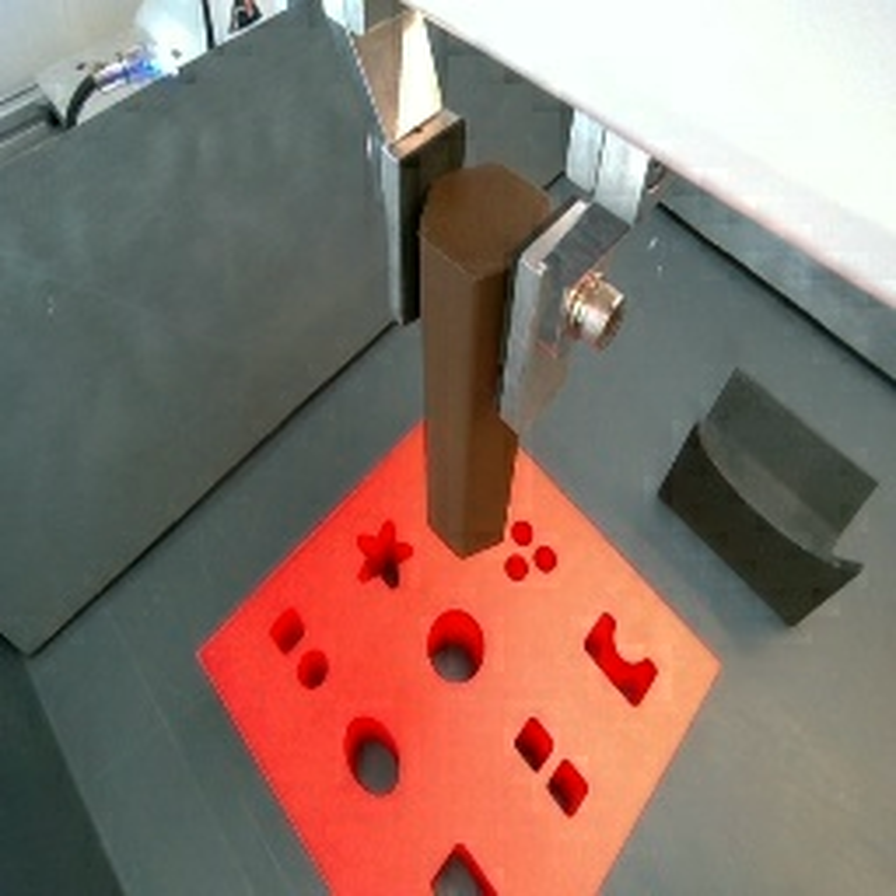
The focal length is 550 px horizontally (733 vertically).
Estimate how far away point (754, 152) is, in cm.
6.7
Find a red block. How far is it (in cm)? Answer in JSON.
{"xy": [526, 771], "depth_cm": 31.0}
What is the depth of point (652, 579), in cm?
41.4
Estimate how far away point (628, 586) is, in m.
0.359
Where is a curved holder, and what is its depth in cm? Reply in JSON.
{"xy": [764, 519], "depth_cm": 37.3}
